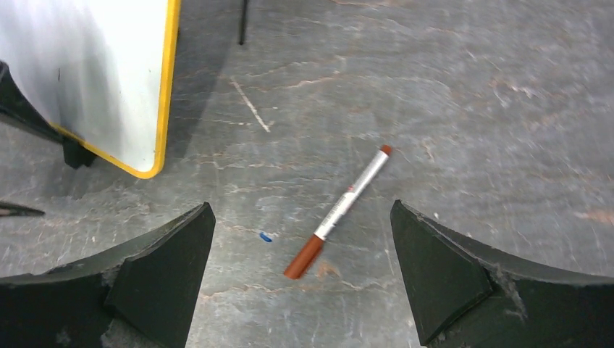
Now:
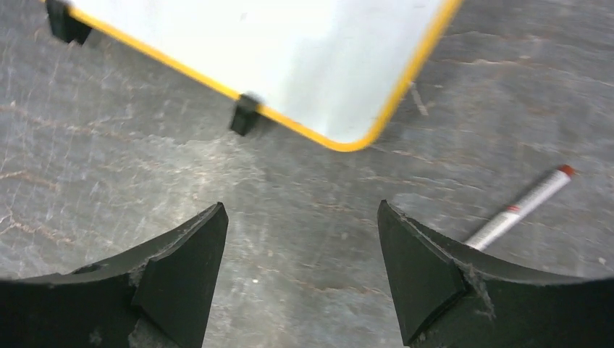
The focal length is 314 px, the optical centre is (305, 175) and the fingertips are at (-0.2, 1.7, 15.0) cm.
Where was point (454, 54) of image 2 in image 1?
[282, 82]
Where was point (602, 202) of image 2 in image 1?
[423, 168]
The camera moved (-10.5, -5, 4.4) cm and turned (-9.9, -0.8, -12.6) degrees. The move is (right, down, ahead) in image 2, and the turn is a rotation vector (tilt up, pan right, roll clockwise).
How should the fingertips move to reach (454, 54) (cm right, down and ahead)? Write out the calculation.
Match in image 1: (282, 82)
Lens distortion: small
Without the rotation = (282, 82) rotated by (9.9, 0.8, 12.6) degrees = (313, 17)
Disparity in x = 313 − 454 = -141 px
Pixels from centre = 313 − 305 = 8 px
Depth = (focal length × move right − pixels from centre × move ahead) / disparity = (314 × (-10.5) − 8 × 4.4) / (-141) = (-3297 − 35.2) / (-141) = -3332.2 / (-141) = 23.6 cm
Right of the camera = (x − centre x) × depth / focal length = (454 − 305) × 23.6 / 314 = 11.2 cm
Down from the camera = (y − centre y) × depth / focal length = (54 − 175) × 23.6 / 314 = -9.1 cm
Offset = (right, down, depth) − fingertips = (11.2, -9.1, 23.6) − (-0.2, 1.7, 15.0) = (11.4, -10.8, 8.6) cm
If I closed now, would that point be between the fingertips? no
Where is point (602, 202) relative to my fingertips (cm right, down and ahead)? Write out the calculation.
Match in image 1: (423, 168)
Lens distortion: small
Without the rotation = (423, 168) rotated by (9.9, 0.8, 12.6) degrees = (434, 140)
Disparity in x = 434 − 602 = -168 px
Pixels from centre = 434 − 305 = 129 px
Depth = (focal length × move right − pixels from centre × move ahead) / disparity = (314 × (-10.5) − 129 × 4.4) / (-168) = (-3297 − 567.6) / (-168) = -3864.6 / (-168) = 23.0 cm
Right of the camera ≈ 22.0 cm
Down from the camera ≈ 2.0 cm
Offset = (right, down, depth) − fingertips = (22.0, 2.0, 23.0) − (-0.2, 1.7, 15.0) = (22.2, 0.3, 8.0) cm
If I closed now, would that point be between the fingertips? no
